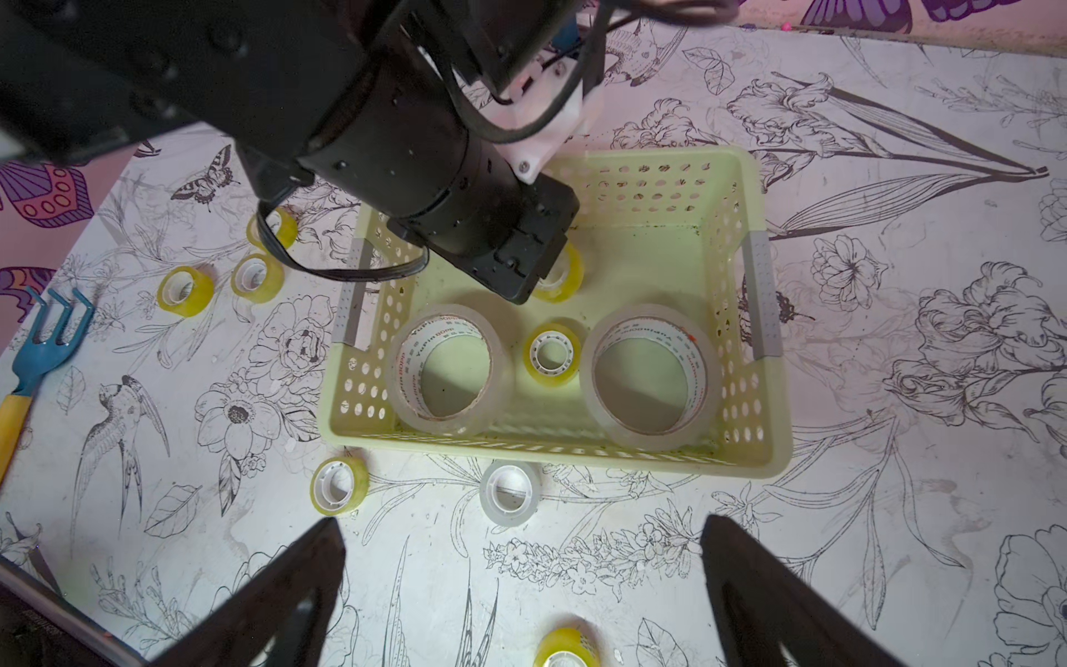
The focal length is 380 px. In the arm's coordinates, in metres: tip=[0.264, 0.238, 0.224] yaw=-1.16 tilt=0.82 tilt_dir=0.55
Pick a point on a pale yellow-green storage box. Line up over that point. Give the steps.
Pale yellow-green storage box: at (668, 223)
Where the gripper would land: (567, 496)
Gap right in the image ≈ 0.102 m
Gap up in the image ≈ 0.219 m
Image right, in the arm's axes = (cos(yaw), sin(yaw)) = (cos(-1.16), sin(-1.16)) = (0.399, -0.917)
Image up, in the arm's axes = (-sin(yaw), cos(yaw)) = (0.917, 0.399)
Move = gap right · image right + gap up · image up = 0.102 · (0.399, -0.917) + 0.219 · (0.917, 0.399) = (0.242, -0.006) m
New position = tip + move = (0.264, 0.238) + (0.242, -0.006) = (0.506, 0.232) m
Distance to move = √(0.242² + (-0.006)²) = 0.242 m
Lined up before moving (within 0.02 m)? 0.242 ≥ 0.02, so no
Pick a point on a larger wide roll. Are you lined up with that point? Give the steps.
Larger wide roll: at (653, 323)
Where the gripper would land: (567, 496)
Gap right in the image ≈ 0.072 m
Gap up in the image ≈ 0.117 m
Image right, in the arm's axes = (cos(yaw), sin(yaw)) = (cos(-1.16), sin(-1.16)) = (0.399, -0.917)
Image up, in the arm's axes = (-sin(yaw), cos(yaw)) = (0.917, 0.399)
Move = gap right · image right + gap up · image up = 0.072 · (0.399, -0.917) + 0.117 · (0.917, 0.399) = (0.136, -0.019) m
New position = tip + move = (0.264, 0.238) + (0.136, -0.019) = (0.400, 0.219) m
Distance to move = √(0.136² + (-0.019)²) = 0.137 m
Lined up (within 0.02 m)? 0.137 ≥ 0.02, so no
